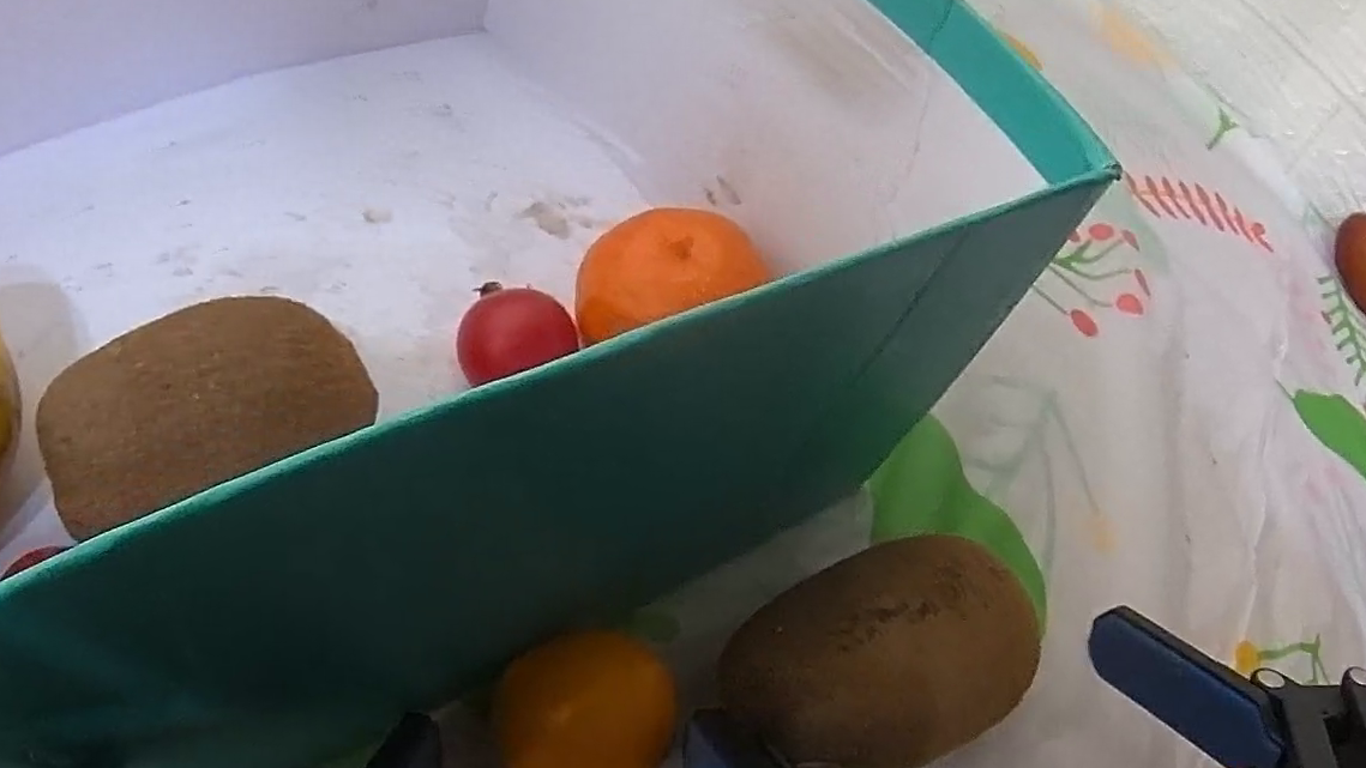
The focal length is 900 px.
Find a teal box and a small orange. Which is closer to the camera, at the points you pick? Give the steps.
Teal box: pixel (438, 566), depth ≈ 10.2 cm
Small orange: pixel (585, 713), depth ≈ 15.0 cm
Depths: 10.2 < 15.0
Closer to the camera: teal box
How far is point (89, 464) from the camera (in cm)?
14.4
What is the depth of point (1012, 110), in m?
0.14
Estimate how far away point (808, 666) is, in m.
0.15
